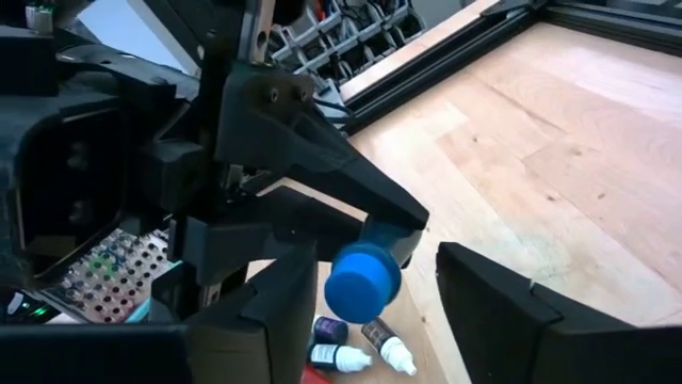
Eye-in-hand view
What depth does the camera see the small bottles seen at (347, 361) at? That's 0.249 meters.
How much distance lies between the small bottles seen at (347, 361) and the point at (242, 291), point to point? About 0.206 meters.
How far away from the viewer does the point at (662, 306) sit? Somewhere near 0.190 meters.
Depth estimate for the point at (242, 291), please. 0.070 meters from the camera.
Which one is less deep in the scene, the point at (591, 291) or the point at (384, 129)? The point at (591, 291) is nearer.
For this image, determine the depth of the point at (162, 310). Close to 0.141 meters.
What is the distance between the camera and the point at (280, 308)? It's about 0.066 meters away.
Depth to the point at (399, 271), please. Close to 0.093 meters.
